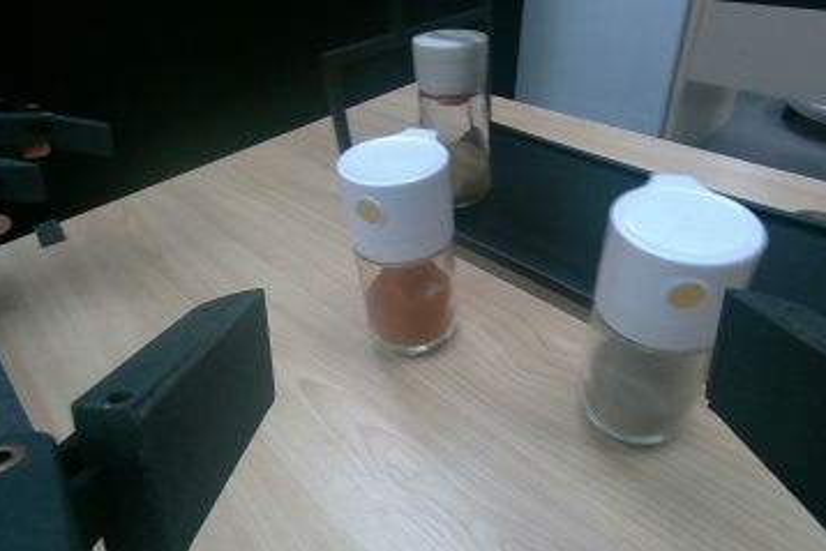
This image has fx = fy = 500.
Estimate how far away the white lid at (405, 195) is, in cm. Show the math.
Physical span ≈ 5.8 cm
Edges: (347, 207), (451, 187)
Span in pixels = sqrt((451 - 347)^2 + (207 - 187)^2) = 106 px
Depth = focal length * physical span / span in pixels = 500 * 5.8 / 106 = 27.4 cm
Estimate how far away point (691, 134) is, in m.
1.89
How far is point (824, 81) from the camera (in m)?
1.33
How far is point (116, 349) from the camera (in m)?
0.35
